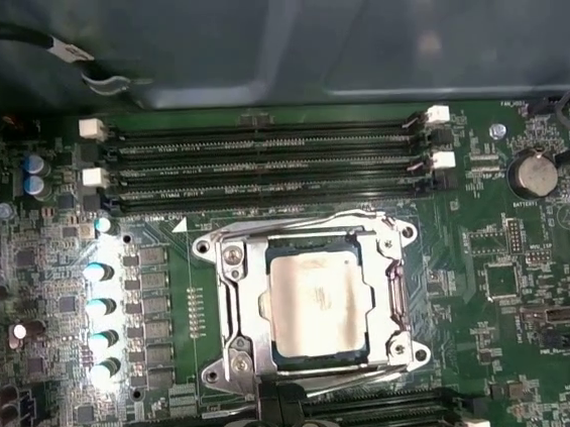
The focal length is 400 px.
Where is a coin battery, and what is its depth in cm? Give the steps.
Position in the image: (537, 175)
Endpoints: (514, 157), (550, 193)
Span in the image = sqrt((550 - 514)^2 + (193 - 157)^2) = 51 px
Actual span ≈ 2.3 cm
Depth = focal length * actual span / span in the image = 400 * 2.3 / 51 = 18.0 cm
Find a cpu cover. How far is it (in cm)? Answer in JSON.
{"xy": [236, 304], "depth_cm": 17.1}
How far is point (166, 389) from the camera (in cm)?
17.0
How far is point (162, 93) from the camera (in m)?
0.17
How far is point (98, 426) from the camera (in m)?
0.17
